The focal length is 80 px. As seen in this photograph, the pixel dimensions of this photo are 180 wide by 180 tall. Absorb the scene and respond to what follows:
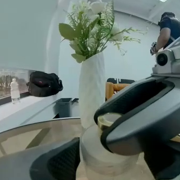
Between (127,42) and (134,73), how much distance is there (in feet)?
3.154

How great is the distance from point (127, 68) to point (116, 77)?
1.383 ft

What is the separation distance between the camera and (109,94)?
1.717m

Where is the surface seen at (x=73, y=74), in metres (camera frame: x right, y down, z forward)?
(-0.407, -0.363, 2.016)

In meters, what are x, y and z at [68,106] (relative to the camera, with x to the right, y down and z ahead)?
(-0.279, 0.207, 1.076)

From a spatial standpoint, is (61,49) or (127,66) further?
(127,66)

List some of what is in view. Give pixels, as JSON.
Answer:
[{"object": "white vase", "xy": [92, 91]}, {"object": "frosted bottle", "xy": [107, 169]}]

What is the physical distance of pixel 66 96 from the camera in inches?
70.65

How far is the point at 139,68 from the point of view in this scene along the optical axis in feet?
6.973

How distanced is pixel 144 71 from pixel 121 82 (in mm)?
858

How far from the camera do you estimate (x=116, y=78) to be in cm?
220.5

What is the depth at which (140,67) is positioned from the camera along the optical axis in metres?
2.119

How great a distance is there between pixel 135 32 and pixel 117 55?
1.005 m

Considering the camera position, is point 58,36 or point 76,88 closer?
point 58,36

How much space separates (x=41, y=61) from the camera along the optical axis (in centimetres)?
106.8

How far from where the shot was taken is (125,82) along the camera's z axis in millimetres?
2156

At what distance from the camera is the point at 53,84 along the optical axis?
34.46 inches
